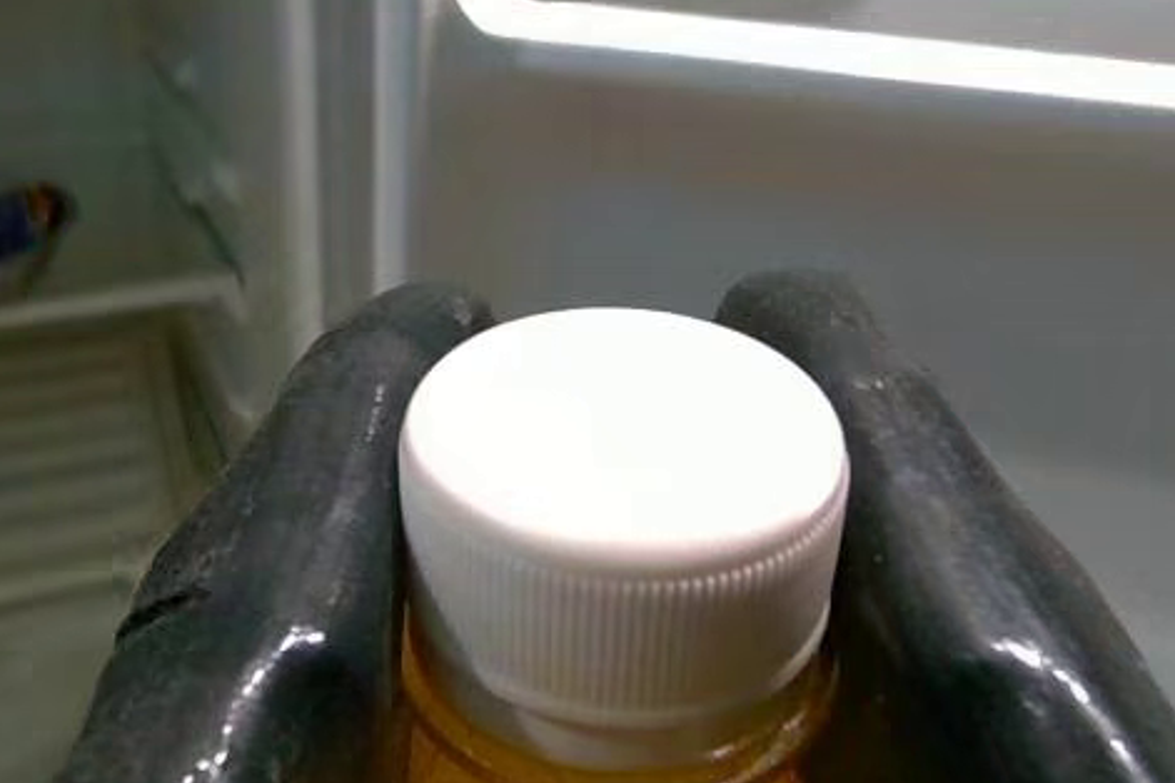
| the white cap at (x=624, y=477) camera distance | 61 mm |
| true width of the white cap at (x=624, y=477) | 27 mm |
